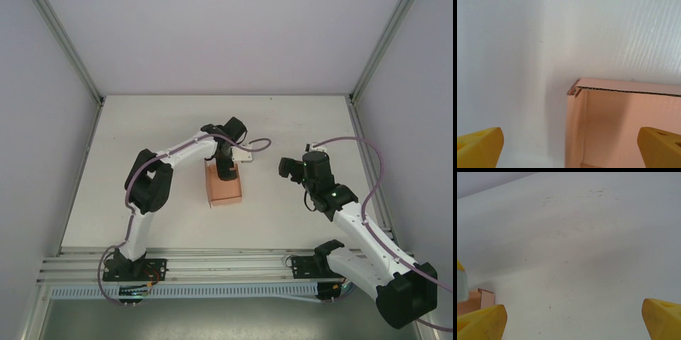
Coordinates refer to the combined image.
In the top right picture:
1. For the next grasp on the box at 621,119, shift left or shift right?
Right
